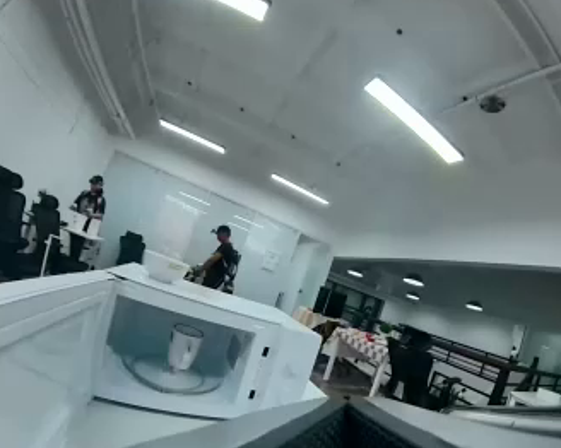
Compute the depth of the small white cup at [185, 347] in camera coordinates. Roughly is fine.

0.6 metres.

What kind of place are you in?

An indoor office-like room

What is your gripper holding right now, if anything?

Nothing that can be seen

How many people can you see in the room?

Two people

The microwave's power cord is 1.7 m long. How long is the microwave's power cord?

The microwave's power cord is 1.7 m long.

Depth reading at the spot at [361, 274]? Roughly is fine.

5.5 metres.

